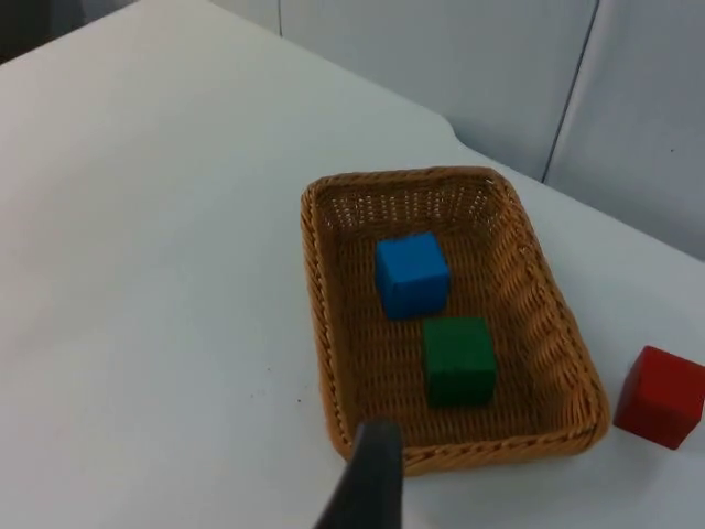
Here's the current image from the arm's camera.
<question>Counting pixel columns from the left edge, does the red cube at (662,399) sit in a lower-numbered column than the blue cube at (412,274)?
A. yes B. no</question>
<answer>B. no</answer>
<question>If a divider were set up midway between the red cube at (662,399) and the green cube at (458,355), which compartment would the green cube at (458,355) end up in, from the camera's view: right or left?
A. left B. right</question>
<answer>A. left</answer>
<question>Which of the blue cube at (412,274) or the red cube at (662,399) leaves more empty space between itself and the top of the image?
A. the red cube B. the blue cube</question>
<answer>A. the red cube</answer>
<question>Would placing the green cube at (458,355) require less free space than placing the basket at (549,410)?
A. yes B. no</question>
<answer>A. yes</answer>
<question>Plotting raw top-origin pixel (x, y) centers on a standard y-up chart, which point sits nearer the chart's top, the red cube at (662,399) or the blue cube at (412,274)?
A. the blue cube B. the red cube</question>
<answer>B. the red cube</answer>
